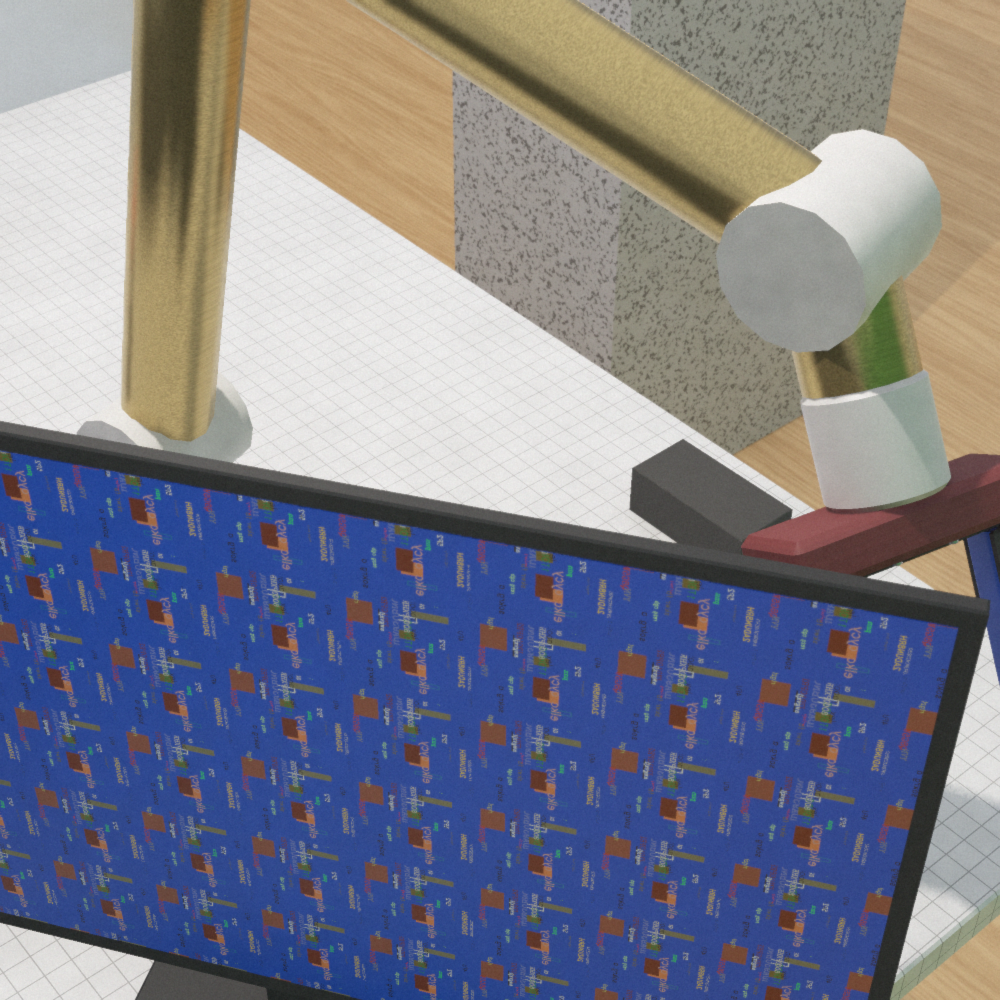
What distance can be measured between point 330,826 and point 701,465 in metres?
0.547

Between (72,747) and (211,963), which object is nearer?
(72,747)

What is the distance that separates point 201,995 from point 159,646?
0.983 feet

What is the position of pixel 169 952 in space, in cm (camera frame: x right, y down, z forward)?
(-16.5, 22.5, 86.3)

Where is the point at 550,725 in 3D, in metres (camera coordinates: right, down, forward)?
(0.020, 0.089, 0.683)

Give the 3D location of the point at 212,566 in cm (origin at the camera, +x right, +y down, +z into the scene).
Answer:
(-11.2, 2.6, 67.7)

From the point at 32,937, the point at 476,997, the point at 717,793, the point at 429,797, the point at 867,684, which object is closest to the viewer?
the point at 867,684

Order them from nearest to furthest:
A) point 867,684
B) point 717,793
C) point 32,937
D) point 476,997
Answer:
point 867,684 < point 717,793 < point 476,997 < point 32,937

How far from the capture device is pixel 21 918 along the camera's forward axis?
34.68 inches

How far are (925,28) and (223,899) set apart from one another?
3381 mm

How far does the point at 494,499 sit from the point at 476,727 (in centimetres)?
57.9

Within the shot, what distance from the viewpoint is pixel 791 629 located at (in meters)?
0.617

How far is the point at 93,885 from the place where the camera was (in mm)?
843

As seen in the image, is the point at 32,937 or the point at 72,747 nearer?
the point at 72,747

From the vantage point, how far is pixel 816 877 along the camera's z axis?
69.7 cm

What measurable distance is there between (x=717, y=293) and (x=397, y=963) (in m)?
1.691

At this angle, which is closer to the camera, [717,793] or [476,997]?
[717,793]

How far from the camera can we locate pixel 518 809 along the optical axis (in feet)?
2.363

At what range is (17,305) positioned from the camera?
1.458 m

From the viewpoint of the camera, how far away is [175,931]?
849mm

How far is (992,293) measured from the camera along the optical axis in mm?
2986

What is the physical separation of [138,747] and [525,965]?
0.201 metres

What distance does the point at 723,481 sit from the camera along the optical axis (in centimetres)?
122.1
